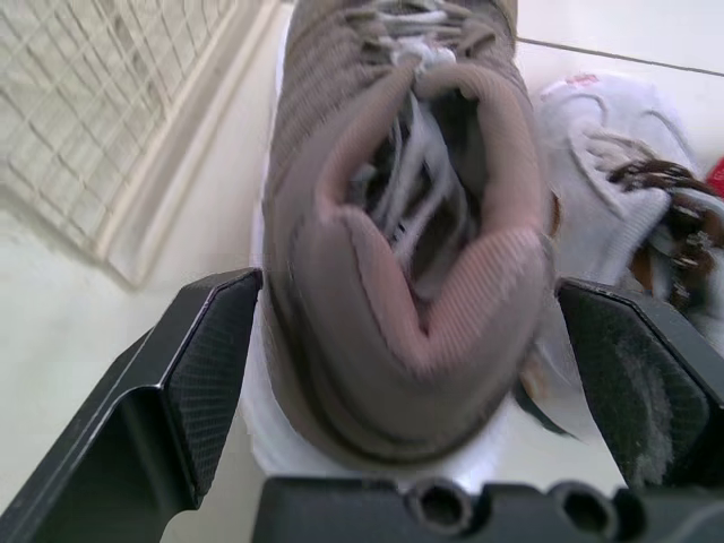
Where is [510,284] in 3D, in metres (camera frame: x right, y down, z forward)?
(0.026, 0.003, 0.078)

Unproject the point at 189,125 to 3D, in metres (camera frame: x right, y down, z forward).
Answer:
(-0.078, -0.065, 0.201)

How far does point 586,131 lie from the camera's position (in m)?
0.15

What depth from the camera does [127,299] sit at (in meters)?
0.17

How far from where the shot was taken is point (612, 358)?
0.08 m

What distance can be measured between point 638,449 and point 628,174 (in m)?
0.09

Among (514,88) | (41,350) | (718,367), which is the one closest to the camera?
(718,367)

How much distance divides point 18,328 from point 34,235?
3.9 cm

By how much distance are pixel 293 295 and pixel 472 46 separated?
0.258 ft

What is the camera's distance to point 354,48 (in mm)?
118

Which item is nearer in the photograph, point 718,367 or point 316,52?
point 718,367

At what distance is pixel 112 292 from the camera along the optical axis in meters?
0.17

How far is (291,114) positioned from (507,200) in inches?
2.38

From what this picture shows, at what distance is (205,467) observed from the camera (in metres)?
0.07

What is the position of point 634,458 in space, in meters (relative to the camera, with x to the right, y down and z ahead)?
(0.046, 0.032, 0.073)

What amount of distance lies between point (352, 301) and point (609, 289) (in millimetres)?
50

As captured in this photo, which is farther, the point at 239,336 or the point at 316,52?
the point at 316,52

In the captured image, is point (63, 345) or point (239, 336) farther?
point (63, 345)

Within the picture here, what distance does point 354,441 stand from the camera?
87mm

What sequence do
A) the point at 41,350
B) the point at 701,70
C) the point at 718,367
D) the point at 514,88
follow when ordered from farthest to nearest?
the point at 701,70, the point at 41,350, the point at 514,88, the point at 718,367

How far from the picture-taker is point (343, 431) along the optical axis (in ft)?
0.29

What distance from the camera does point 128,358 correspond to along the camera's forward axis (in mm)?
64
